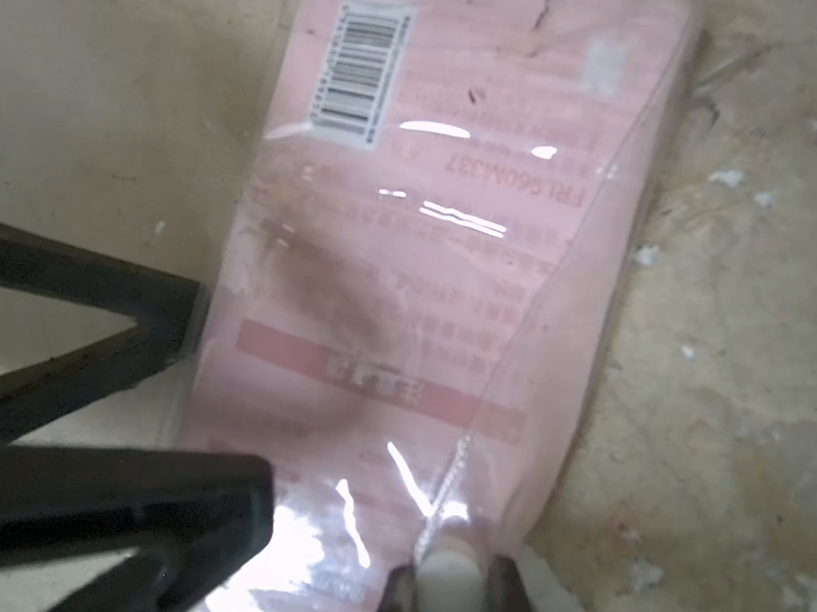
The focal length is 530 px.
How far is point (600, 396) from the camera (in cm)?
10.1
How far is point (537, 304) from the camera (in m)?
0.10
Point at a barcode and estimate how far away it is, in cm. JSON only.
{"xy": [352, 93], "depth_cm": 10.7}
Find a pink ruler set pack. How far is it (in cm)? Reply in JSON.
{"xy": [472, 109], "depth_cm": 10.2}
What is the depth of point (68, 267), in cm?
10.7
